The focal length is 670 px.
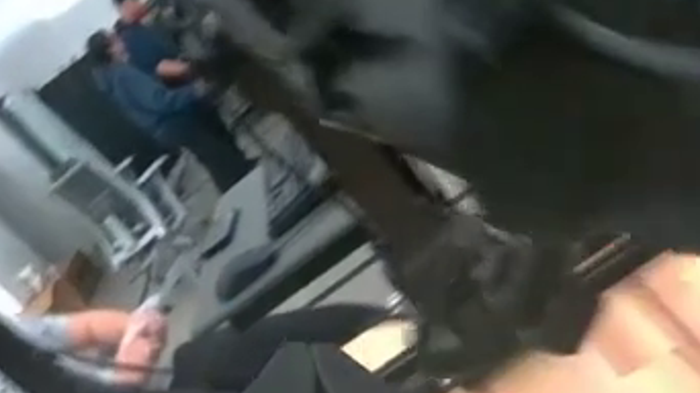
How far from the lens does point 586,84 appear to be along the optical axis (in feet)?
0.557

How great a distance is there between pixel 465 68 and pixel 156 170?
4.286 metres

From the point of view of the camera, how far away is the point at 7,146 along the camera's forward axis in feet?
15.181

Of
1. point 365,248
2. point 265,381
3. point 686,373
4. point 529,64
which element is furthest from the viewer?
point 365,248

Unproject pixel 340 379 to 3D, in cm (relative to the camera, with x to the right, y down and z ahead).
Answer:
(-0.1, 2.5, 8.8)

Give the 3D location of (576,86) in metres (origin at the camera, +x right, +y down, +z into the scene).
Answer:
(0.052, -0.025, 0.169)

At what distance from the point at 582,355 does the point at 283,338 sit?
53.4cm

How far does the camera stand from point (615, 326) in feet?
1.973

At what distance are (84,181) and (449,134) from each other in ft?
13.369

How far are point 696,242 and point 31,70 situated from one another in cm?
512.1

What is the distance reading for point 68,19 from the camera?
15.117 ft

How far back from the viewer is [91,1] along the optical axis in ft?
15.155

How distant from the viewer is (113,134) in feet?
14.191

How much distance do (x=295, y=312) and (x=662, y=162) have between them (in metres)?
0.852

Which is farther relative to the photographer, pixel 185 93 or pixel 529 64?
pixel 185 93

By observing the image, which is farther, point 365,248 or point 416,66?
point 365,248

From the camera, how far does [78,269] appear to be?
4.729 meters

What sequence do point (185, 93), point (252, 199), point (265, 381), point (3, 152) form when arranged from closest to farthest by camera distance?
1. point (265, 381)
2. point (252, 199)
3. point (185, 93)
4. point (3, 152)

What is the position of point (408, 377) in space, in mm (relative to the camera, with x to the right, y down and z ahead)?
(58, 187, 685)

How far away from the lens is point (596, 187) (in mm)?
181

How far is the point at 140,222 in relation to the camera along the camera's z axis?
3945 millimetres

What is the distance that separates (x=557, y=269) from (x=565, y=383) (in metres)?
0.338

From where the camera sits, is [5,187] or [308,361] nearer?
[308,361]
